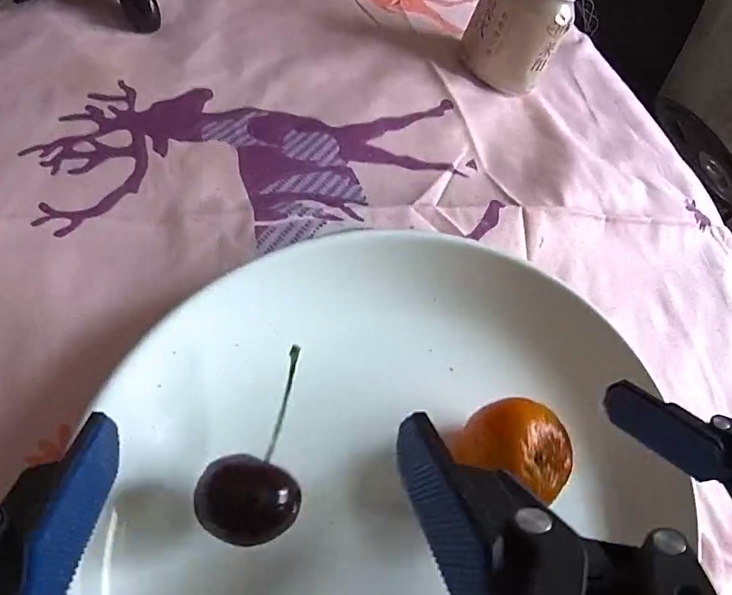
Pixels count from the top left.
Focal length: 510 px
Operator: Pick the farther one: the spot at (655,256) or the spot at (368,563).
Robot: The spot at (655,256).
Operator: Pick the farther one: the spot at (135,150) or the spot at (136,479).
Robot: The spot at (135,150).
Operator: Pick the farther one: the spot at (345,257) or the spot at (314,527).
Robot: The spot at (345,257).
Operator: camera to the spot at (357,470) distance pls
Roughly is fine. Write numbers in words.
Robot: Eighteen centimetres.
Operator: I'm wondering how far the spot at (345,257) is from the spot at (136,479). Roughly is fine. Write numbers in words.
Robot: Eleven centimetres.
